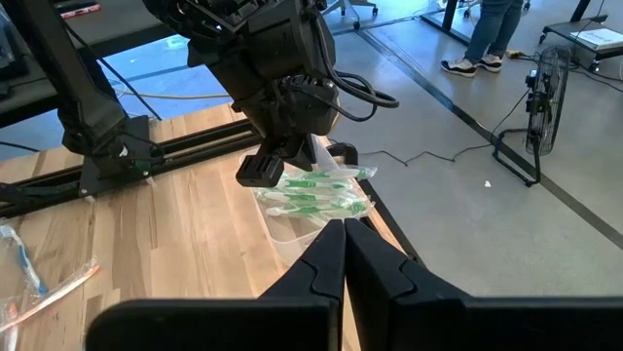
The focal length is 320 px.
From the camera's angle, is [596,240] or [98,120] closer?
[98,120]

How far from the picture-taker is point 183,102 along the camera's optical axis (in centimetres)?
238.4

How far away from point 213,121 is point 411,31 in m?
2.85

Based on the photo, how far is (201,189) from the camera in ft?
1.91

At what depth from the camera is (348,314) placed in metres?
0.41

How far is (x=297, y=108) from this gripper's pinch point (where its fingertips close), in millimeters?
264

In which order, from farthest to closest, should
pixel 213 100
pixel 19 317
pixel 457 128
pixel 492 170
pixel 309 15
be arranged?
1. pixel 213 100
2. pixel 457 128
3. pixel 492 170
4. pixel 19 317
5. pixel 309 15

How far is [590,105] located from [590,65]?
0.50m

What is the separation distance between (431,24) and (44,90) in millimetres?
3219

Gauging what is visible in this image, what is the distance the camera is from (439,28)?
3021mm

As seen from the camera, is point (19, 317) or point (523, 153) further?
point (523, 153)

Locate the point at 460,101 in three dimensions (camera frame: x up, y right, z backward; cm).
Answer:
(51.2, 99.4, -217.2)

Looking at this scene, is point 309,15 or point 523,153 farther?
point 523,153

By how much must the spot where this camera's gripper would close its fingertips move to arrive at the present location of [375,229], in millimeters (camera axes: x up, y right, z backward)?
(-64, 78, -376)

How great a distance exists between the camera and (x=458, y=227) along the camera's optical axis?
4.848 ft

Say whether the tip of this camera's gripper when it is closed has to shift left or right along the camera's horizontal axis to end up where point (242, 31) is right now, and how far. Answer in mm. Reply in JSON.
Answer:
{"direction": "left", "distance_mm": 80}

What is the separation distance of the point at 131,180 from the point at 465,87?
2326mm

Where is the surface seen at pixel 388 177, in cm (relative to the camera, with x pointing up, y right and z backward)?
(-1.2, 39.0, -172.4)

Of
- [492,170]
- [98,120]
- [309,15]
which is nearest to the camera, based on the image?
[309,15]

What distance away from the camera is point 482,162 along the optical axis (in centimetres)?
176.0

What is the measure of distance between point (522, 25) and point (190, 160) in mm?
3435

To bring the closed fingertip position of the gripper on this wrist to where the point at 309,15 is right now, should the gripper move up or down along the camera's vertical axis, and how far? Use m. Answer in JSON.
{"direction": "up", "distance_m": 0.166}

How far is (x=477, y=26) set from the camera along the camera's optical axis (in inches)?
88.81

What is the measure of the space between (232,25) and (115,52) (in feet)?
2.30

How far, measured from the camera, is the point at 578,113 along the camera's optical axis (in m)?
2.01

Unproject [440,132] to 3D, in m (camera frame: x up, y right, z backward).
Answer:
(0.273, 0.770, -1.966)

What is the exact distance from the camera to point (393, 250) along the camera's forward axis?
3.11 inches
